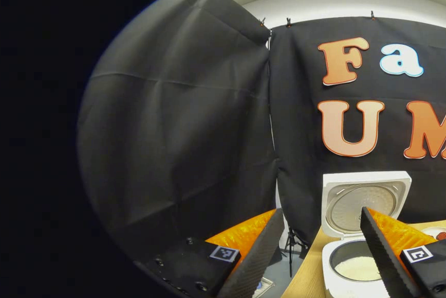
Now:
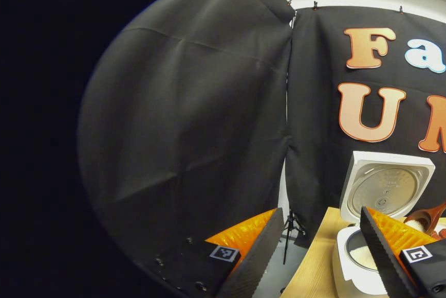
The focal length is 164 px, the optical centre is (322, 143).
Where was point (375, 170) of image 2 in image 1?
[347, 190]
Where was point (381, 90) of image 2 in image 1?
[359, 104]
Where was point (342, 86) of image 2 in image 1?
[321, 105]
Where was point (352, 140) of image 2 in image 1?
[337, 157]
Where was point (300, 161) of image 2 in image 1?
[292, 180]
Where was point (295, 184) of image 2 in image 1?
[290, 203]
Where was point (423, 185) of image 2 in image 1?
[402, 198]
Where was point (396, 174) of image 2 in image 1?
[370, 191]
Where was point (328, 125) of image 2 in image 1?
[313, 144]
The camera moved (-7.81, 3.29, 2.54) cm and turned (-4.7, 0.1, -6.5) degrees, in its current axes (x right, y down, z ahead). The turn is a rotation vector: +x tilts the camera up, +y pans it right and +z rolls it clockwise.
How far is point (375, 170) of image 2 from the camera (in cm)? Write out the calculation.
In image 1: (347, 190)
Lens distortion: too large to triangulate
Depth by eye ≈ 36.6 cm
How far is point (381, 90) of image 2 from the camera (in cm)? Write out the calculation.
In image 1: (359, 104)
Lens distortion: too large to triangulate
Depth by eye ≈ 71.3 cm
